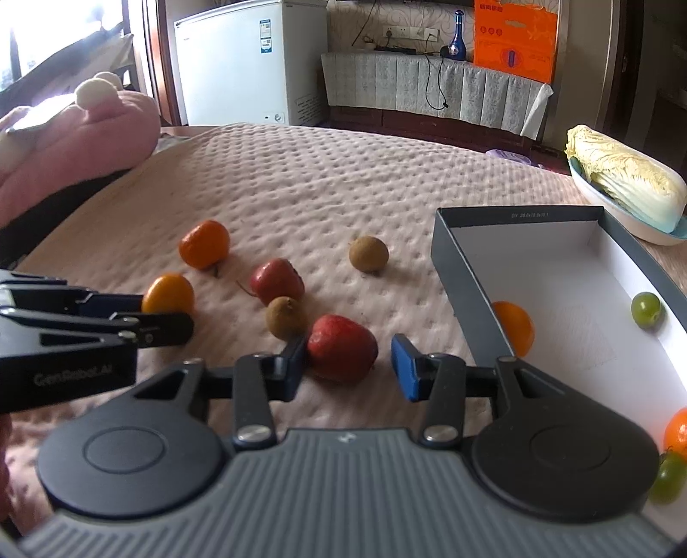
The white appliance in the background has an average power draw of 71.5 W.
Where along the depth axis is the grey box at (464, 275), counting from the camera? Roughly is fine.
167 mm
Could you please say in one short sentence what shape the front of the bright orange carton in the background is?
It is roughly rectangular.
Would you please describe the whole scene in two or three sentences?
Several small round fruits in red, orange and brown lie on a pale pink quilted cover, with a gripper in the foreground and part of another at the left. To the right is an open box with a few orange and green fruits inside, and a cabbage sits in a bowl behind it. In the background there are a white appliance, a cloth-covered cabinet and a bright orange carton.
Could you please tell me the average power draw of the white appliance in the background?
71.5 W on average
Would you say the red fruit at (342, 348) lies more than 200 mm from where the camera is? True or false?
false
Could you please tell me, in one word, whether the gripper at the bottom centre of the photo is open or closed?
Open
